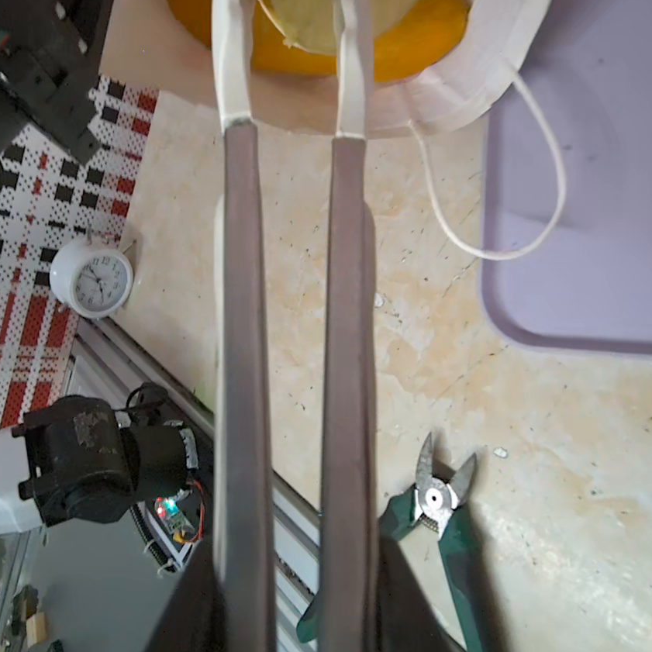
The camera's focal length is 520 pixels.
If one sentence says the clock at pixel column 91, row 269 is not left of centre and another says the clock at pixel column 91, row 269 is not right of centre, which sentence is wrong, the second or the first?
the first
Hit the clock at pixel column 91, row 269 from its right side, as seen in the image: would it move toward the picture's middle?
no
